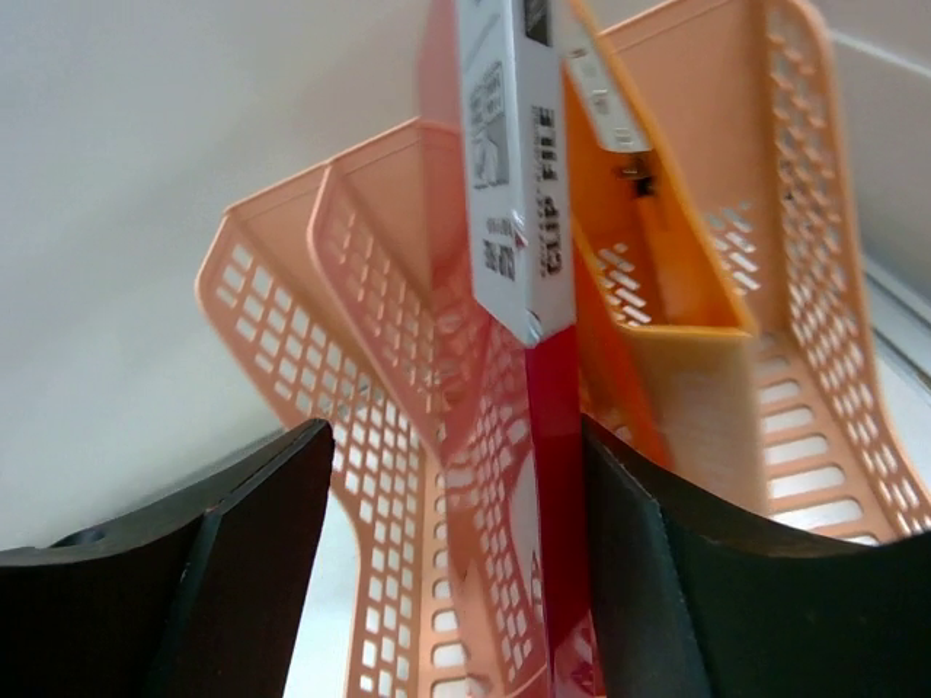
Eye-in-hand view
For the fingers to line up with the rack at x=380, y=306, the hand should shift 0.047 meters to the left.
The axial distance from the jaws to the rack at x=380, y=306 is 0.164 meters.
